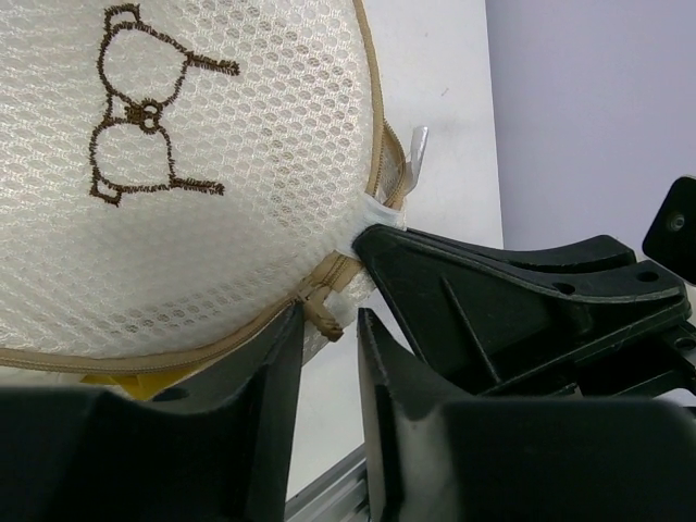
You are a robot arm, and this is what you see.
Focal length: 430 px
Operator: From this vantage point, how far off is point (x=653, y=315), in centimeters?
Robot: 15
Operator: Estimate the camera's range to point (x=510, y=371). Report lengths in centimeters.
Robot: 16
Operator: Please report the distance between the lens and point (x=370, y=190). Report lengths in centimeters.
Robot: 16
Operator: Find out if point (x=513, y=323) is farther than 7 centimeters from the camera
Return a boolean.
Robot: true
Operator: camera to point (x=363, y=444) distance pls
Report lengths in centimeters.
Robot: 41
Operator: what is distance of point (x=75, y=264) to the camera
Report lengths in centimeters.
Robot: 13
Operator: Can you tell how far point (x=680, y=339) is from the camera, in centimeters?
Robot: 15
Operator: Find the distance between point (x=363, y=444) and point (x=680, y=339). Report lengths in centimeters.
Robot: 31
